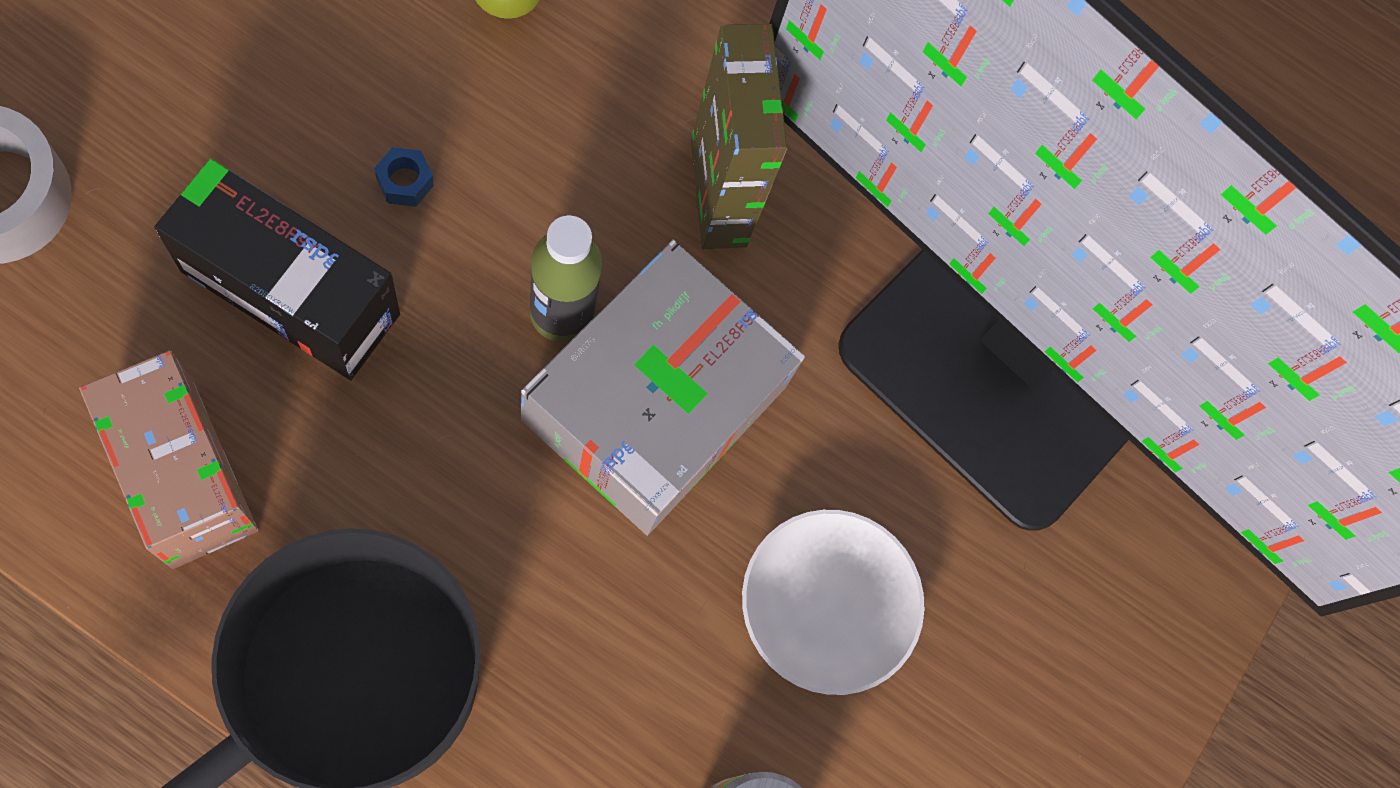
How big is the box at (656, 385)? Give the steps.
True span ~ 17.1 cm
Edge pixels: (577, 471), (738, 297)
Apparent span = sqrt((738 - 577)**2 + (471 - 297)**2) = 237 px
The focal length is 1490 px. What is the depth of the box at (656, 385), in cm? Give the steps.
Distance from the camera = focal length * true span / apparent span = 1490 * 17.1 / 237 = 107.5 cm
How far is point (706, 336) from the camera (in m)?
1.068
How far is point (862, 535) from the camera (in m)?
1.105
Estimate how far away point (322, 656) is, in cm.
105.0
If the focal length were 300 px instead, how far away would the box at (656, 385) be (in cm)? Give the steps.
Distance from the camera = focal length * true span / apparent span = 300 * 17.1 / 237 = 21.6 cm
